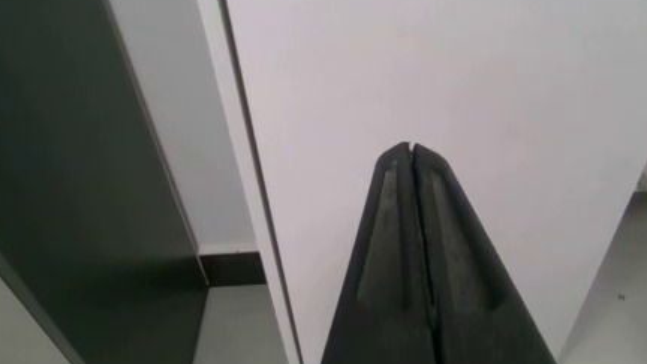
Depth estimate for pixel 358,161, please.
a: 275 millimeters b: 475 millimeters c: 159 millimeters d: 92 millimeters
a
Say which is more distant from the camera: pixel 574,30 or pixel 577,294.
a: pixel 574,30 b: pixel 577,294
b
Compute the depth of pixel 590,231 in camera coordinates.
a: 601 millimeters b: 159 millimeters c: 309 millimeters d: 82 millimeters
c
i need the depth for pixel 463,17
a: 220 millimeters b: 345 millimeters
a
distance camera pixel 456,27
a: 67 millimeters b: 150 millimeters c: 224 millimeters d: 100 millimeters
c
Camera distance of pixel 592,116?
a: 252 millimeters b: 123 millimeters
a
